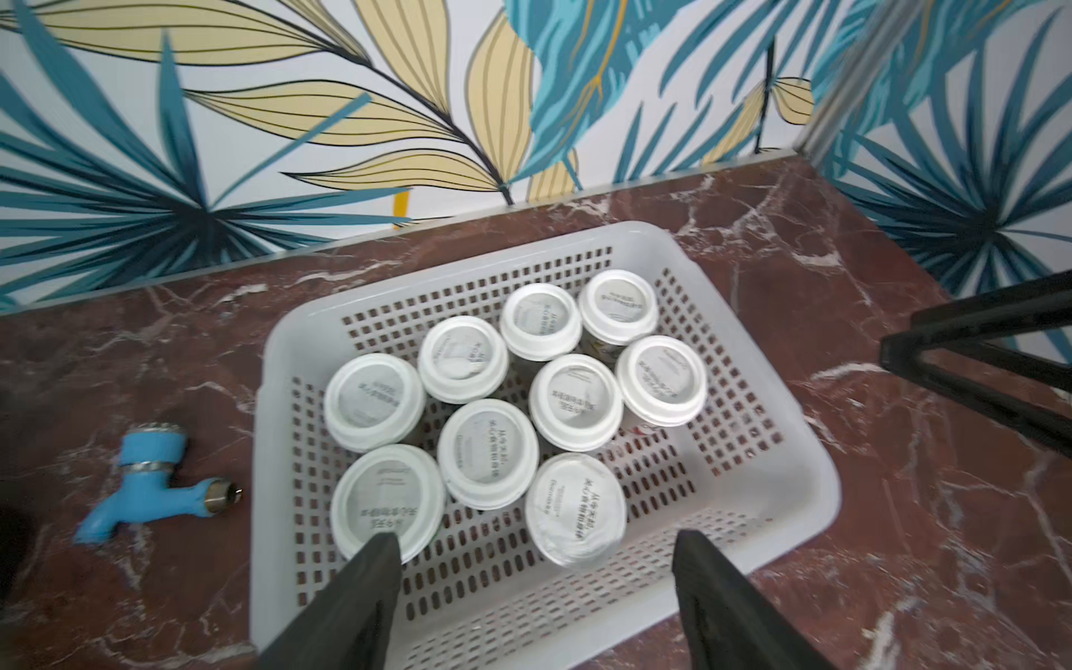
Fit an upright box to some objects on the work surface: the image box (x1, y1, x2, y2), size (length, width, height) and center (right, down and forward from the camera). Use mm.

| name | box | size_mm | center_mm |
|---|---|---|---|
| blue plastic faucet | [74, 424, 242, 544] | [116, 73, 37] | [-300, 109, 309] |

